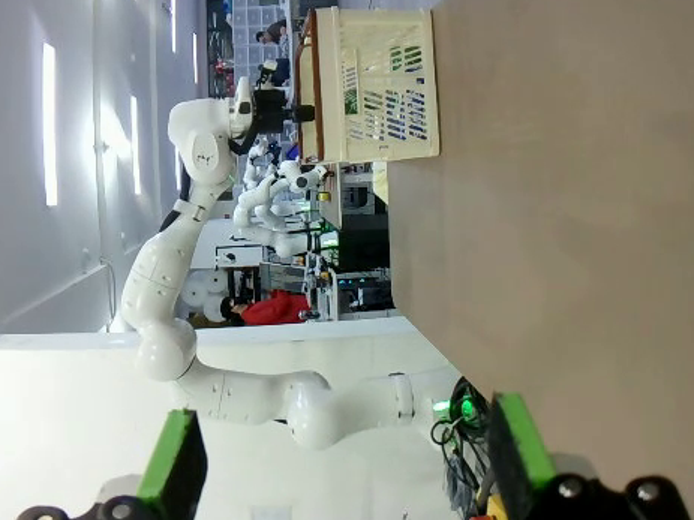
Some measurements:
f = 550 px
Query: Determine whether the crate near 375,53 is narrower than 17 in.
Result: Yes
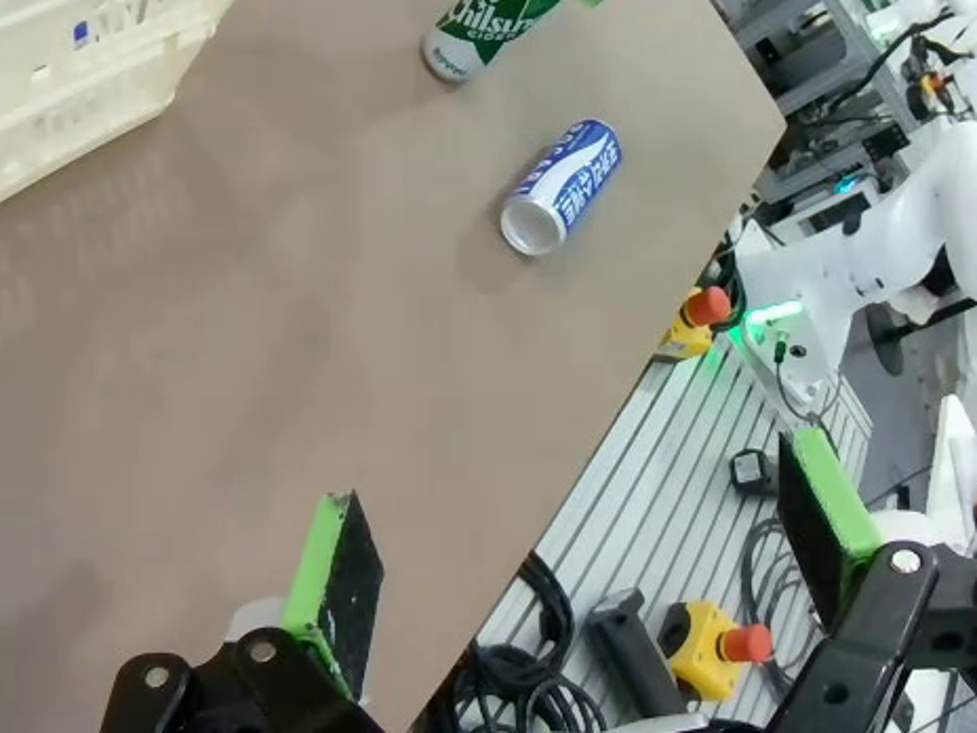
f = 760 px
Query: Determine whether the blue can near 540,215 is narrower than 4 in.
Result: Yes
